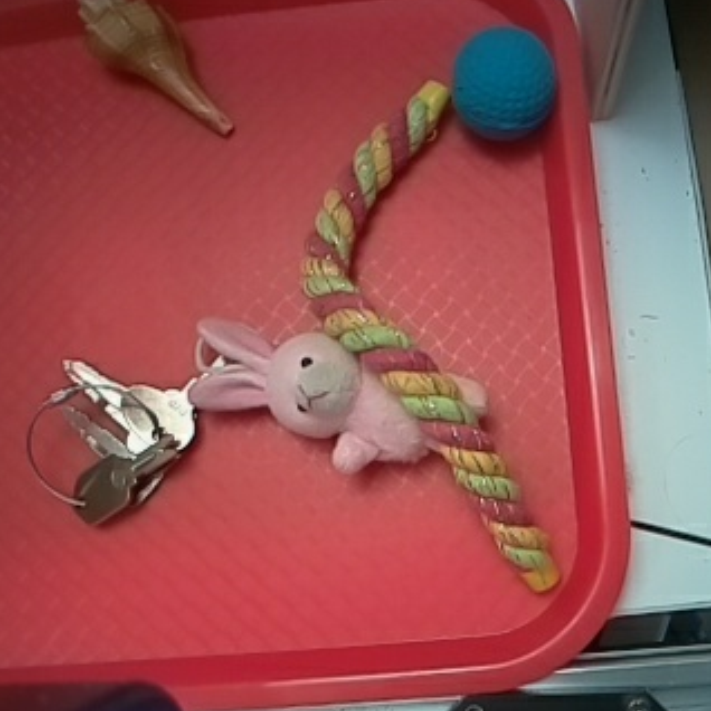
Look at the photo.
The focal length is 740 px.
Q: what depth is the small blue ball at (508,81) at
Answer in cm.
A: 27.6 cm
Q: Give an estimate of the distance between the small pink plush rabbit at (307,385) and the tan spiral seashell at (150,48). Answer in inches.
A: 6.7 in
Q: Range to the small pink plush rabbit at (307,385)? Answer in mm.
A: 258 mm
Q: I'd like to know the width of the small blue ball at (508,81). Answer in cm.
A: 3.9 cm
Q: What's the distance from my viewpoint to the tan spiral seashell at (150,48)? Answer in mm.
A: 299 mm
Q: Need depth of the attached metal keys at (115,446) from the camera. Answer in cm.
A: 29.4 cm
